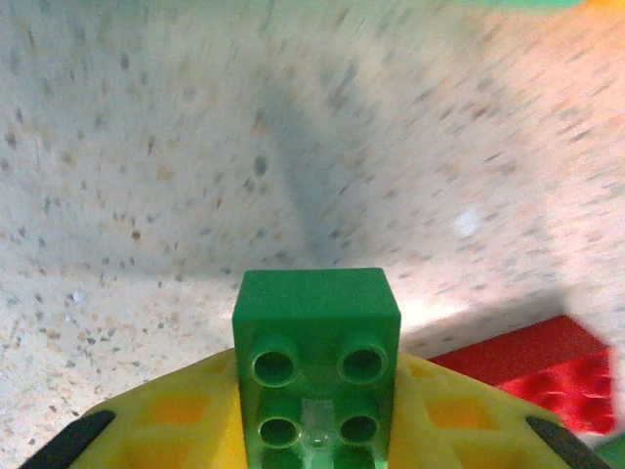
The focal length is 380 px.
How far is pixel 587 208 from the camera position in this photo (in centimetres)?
11.6

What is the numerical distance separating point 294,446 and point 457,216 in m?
0.08

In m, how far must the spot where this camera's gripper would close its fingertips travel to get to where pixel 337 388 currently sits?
0.01

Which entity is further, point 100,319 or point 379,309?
point 100,319

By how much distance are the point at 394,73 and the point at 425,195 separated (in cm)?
3.5

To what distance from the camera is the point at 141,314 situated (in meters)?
0.12

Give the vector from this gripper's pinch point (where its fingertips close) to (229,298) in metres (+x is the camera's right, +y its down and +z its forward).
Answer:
(-0.027, -0.014, 0.025)

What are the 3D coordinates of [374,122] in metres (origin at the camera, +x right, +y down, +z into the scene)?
(0.017, -0.030, 0.103)

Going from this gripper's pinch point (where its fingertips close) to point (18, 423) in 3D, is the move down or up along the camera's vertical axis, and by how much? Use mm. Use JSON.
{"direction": "down", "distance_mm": 30}

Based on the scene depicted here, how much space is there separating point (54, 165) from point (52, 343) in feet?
0.19

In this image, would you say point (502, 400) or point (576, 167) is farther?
point (576, 167)

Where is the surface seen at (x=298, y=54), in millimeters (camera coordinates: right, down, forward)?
(-4, -45, 96)

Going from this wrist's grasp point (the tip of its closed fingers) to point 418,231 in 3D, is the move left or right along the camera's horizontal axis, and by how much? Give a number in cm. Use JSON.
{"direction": "right", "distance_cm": 3.1}

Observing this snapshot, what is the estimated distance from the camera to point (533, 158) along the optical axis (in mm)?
109

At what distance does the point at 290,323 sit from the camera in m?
0.08

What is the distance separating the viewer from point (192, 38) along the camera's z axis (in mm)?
93

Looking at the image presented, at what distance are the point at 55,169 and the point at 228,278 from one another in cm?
5.5

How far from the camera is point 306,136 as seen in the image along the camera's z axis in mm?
103

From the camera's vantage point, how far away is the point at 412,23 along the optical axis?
3.75 inches

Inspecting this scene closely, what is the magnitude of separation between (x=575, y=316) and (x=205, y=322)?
12.5 cm

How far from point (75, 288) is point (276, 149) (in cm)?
7.3

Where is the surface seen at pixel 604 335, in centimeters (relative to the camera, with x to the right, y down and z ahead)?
(10.4, 3.6, 13.4)

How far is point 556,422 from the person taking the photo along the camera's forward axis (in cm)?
6.0

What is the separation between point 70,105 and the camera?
96mm
